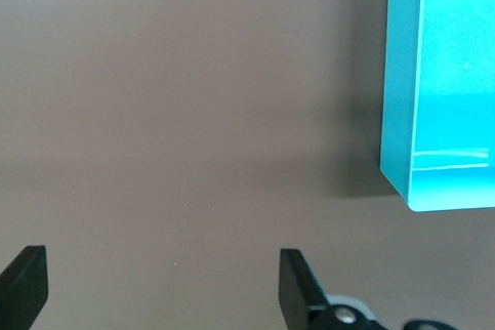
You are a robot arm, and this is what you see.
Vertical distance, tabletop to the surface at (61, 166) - 0 millimeters
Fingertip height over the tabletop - 404 millimeters
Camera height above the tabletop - 550 millimeters
